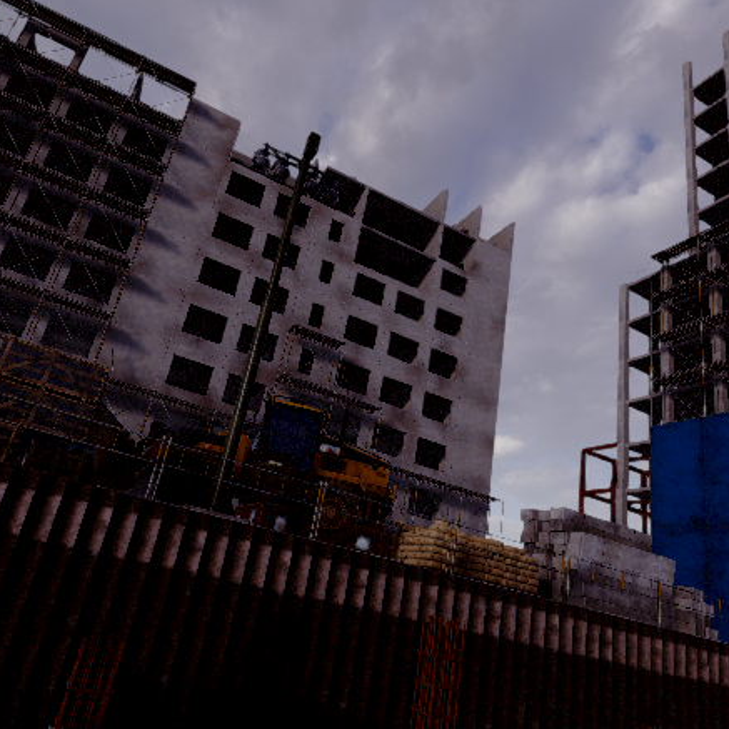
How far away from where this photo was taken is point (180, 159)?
131 feet

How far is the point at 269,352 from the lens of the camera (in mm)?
42758

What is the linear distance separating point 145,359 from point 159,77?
22.4 metres

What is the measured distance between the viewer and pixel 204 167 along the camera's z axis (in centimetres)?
4075

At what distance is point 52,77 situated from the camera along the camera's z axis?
36598mm

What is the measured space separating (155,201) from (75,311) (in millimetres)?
10417

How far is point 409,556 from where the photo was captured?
51.6 ft

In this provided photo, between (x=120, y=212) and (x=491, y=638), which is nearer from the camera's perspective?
(x=491, y=638)

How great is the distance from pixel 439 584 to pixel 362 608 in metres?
2.28

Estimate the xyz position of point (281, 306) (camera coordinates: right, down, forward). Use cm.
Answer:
(-717, -480, 4452)

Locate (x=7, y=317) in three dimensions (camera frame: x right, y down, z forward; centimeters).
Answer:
(-2554, -334, 3572)

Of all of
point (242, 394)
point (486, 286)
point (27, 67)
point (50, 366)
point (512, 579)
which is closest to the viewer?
point (50, 366)

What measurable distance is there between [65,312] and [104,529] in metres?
27.6

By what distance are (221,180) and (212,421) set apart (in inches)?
762

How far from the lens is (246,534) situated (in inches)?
448

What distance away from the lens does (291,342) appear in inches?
1502

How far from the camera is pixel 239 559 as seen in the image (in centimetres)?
1116

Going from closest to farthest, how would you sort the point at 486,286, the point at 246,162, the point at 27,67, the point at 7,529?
the point at 7,529 → the point at 27,67 → the point at 246,162 → the point at 486,286

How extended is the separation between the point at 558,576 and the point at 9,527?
616 inches

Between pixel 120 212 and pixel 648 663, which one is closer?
pixel 648 663

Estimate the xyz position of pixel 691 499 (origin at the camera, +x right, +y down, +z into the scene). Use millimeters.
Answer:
(22689, 9646, 39896)

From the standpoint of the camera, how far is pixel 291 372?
39364 millimetres
